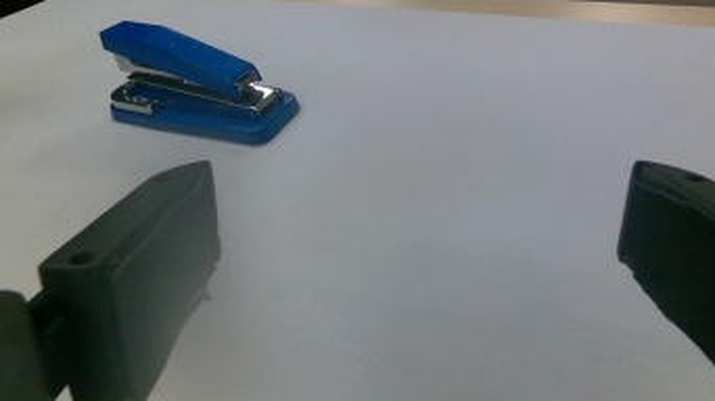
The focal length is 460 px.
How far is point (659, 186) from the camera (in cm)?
8.1
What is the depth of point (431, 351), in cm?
16.4
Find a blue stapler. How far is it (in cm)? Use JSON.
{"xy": [193, 92], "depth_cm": 29.0}
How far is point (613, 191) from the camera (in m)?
0.216
